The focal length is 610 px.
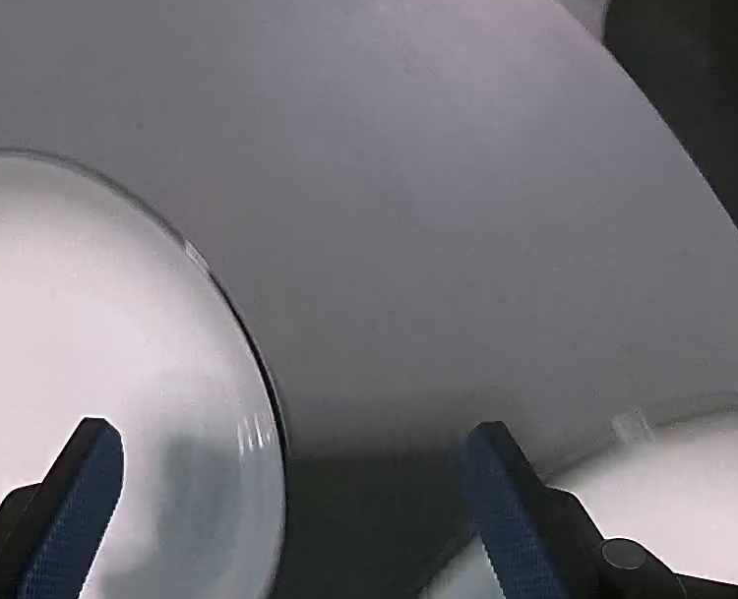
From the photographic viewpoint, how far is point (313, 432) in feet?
0.56

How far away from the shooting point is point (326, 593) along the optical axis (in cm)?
17.6

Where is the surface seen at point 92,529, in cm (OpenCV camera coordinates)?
(-4.7, 4.1, 9.4)

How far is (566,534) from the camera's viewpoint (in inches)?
3.33

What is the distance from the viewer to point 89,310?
6.37 inches

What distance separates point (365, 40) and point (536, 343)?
9.6 centimetres

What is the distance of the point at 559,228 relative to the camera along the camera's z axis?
6.31 inches

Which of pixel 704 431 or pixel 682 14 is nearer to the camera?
pixel 704 431

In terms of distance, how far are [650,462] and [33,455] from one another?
0.18m

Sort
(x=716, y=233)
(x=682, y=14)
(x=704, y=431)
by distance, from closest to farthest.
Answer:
(x=704, y=431), (x=716, y=233), (x=682, y=14)

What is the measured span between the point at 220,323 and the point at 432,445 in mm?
68

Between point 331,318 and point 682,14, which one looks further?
point 682,14

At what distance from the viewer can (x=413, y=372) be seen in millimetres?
167

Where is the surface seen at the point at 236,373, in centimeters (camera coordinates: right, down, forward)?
(-3.6, 2.1, 16.4)

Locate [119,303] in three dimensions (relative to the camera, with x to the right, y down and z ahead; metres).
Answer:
(-0.069, 0.001, 0.160)

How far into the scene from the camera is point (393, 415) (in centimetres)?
16.8

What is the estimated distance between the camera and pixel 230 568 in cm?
17.2

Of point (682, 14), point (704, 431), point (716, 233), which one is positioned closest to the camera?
point (704, 431)

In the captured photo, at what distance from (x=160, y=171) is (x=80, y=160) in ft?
0.09

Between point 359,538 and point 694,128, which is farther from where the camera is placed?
point 694,128

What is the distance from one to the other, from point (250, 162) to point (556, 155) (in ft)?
0.28

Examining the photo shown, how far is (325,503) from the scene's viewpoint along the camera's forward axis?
0.17m
